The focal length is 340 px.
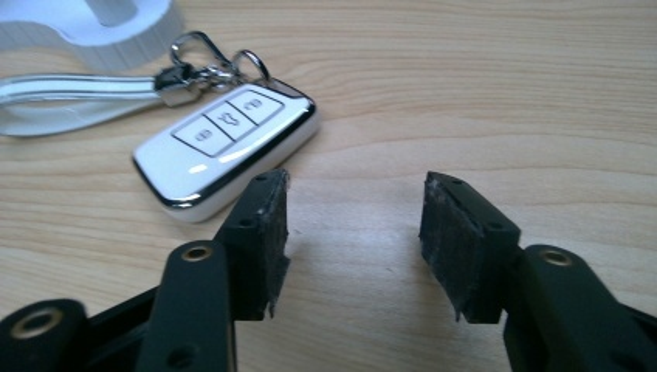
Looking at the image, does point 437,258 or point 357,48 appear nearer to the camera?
point 437,258

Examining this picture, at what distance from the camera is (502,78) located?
0.149 m

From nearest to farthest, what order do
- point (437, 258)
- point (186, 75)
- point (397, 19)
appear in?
point (437, 258)
point (186, 75)
point (397, 19)

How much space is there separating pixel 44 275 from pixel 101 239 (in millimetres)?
21

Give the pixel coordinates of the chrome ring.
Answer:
(213, 62)

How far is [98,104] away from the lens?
0.151 m

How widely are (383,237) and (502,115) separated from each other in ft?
0.246

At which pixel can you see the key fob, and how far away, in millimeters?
[225, 146], 120 millimeters

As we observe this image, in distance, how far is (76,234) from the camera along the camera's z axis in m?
0.124

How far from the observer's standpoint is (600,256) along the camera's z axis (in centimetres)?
10.6

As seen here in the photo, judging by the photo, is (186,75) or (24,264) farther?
(186,75)

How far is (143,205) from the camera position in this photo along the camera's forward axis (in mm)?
129

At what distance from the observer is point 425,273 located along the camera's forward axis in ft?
0.354

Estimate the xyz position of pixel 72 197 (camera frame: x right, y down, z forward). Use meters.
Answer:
(-0.102, 0.005, 0.133)

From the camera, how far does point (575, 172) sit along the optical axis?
0.122 metres

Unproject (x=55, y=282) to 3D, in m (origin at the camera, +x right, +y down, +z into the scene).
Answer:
(-0.094, 0.033, 0.115)

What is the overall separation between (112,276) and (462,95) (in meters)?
0.153

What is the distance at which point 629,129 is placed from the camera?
13.1cm

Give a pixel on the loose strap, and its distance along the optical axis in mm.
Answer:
[76, 99], 151 mm

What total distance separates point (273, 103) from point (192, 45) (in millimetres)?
83
